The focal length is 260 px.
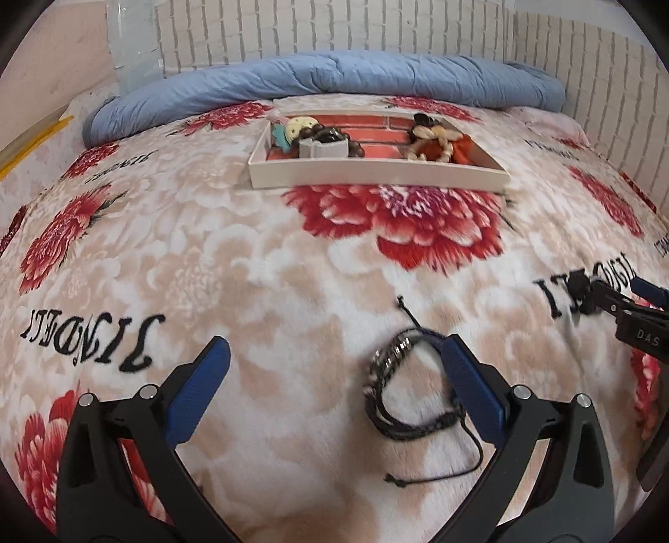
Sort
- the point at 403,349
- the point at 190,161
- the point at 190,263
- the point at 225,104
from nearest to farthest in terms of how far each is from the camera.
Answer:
the point at 403,349 < the point at 190,263 < the point at 190,161 < the point at 225,104

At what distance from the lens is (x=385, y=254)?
0.211 m

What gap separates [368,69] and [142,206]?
748 mm

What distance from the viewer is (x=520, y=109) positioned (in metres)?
0.642

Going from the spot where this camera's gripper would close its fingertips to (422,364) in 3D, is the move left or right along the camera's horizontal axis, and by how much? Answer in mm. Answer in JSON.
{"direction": "right", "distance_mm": 54}

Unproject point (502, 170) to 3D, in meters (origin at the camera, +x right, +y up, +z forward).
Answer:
(0.229, 0.131, 0.280)

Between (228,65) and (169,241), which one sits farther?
(228,65)

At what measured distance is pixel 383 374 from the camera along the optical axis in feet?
0.440

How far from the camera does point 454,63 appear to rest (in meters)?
0.661

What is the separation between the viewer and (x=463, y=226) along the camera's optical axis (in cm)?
24.2

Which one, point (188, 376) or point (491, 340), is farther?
point (491, 340)

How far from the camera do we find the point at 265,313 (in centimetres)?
17.4

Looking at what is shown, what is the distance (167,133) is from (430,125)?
2.177ft

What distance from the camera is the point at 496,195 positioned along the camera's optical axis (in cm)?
28.9

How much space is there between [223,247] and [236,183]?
113 millimetres

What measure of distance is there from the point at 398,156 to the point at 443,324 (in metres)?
0.269

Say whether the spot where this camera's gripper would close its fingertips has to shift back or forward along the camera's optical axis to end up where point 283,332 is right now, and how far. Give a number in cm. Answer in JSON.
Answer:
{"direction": "forward", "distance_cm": 3.3}

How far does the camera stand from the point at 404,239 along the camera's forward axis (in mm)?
223

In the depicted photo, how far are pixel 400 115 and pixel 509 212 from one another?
0.291m

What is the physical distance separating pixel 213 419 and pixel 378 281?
0.148 m

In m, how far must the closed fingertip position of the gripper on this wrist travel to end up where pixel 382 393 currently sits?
0.048

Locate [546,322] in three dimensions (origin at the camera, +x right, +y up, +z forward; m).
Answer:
(0.174, -0.046, 0.155)

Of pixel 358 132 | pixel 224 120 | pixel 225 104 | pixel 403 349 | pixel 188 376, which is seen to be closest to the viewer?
pixel 188 376

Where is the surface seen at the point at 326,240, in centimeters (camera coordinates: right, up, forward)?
(-0.7, 2.2, 22.3)

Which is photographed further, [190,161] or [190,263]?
[190,161]

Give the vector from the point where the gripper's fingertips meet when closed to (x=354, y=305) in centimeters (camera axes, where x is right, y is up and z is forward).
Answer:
(1.4, 0.7, 4.7)

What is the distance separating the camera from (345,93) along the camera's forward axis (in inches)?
26.97
